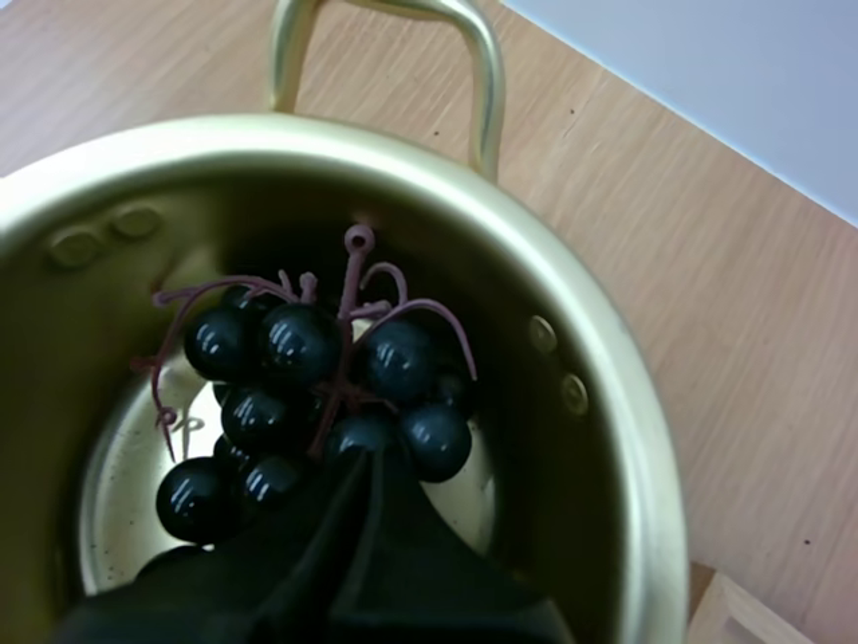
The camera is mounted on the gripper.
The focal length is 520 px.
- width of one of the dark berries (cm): 2.0
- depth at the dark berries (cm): 12.7
